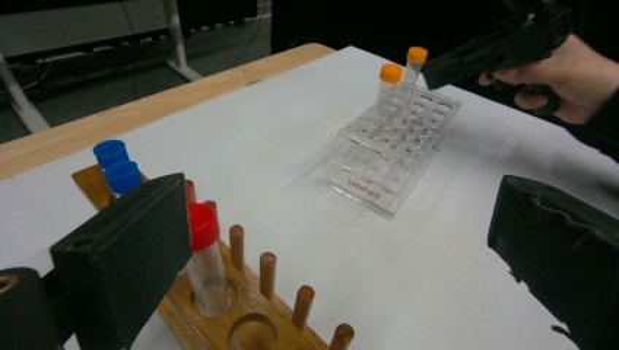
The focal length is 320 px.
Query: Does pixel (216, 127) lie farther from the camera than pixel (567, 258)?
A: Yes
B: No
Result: A
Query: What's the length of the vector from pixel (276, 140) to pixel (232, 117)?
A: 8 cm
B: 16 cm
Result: A
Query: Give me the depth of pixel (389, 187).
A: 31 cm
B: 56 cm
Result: A
